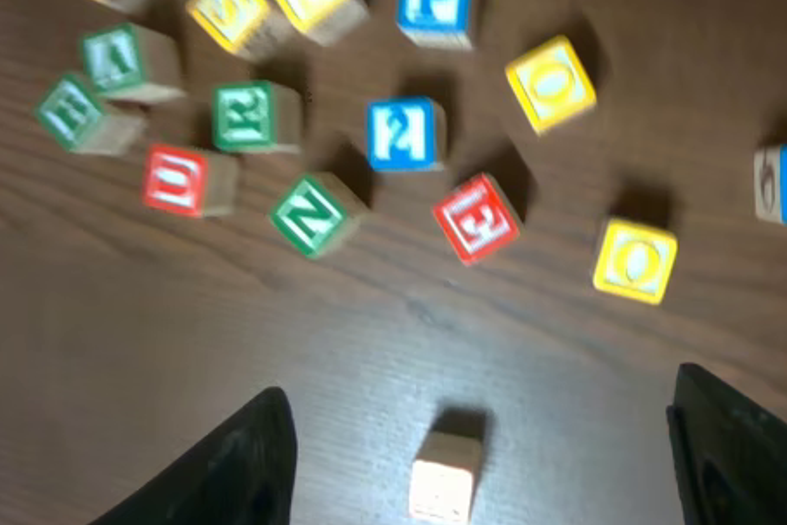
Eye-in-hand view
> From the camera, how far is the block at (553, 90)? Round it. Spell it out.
Nine inches.
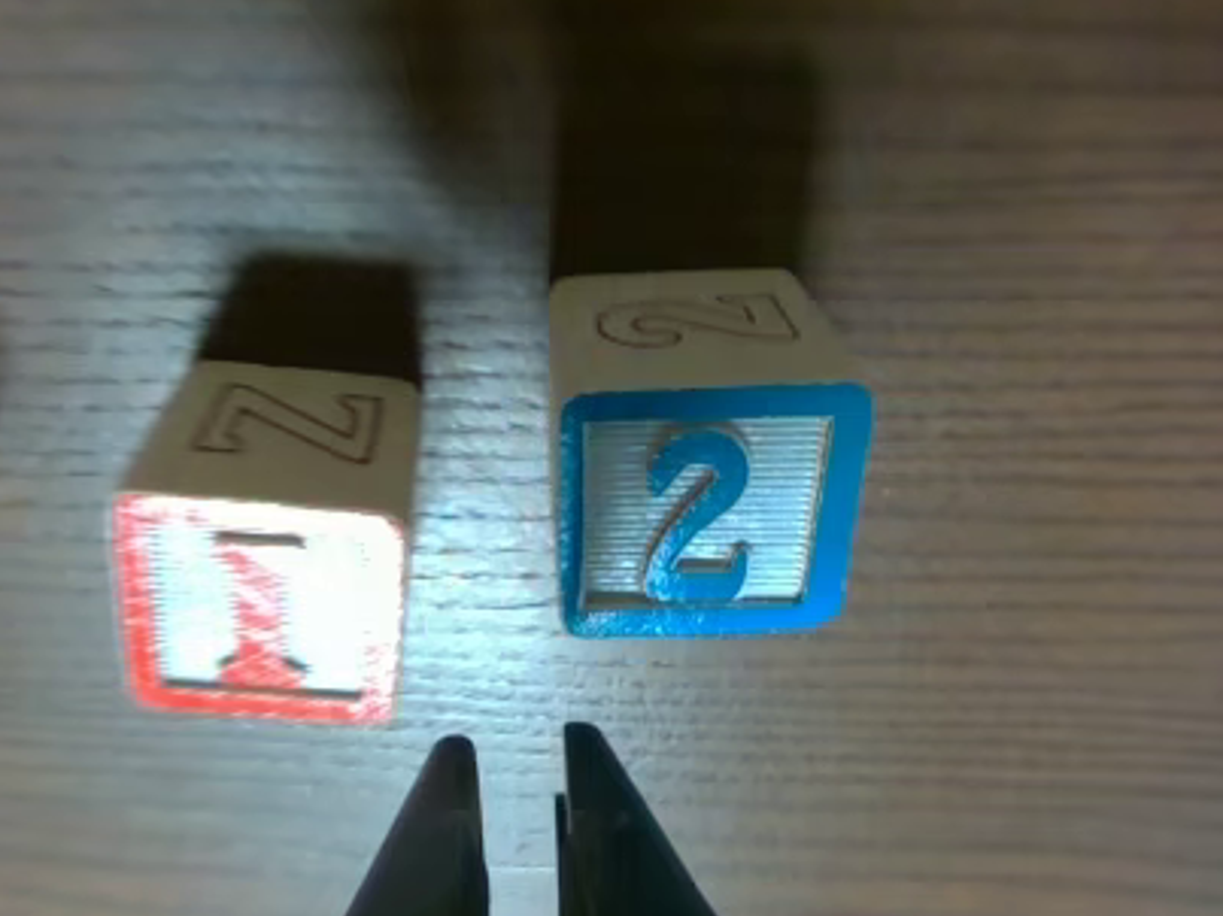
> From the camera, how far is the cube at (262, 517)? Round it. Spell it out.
Four inches.
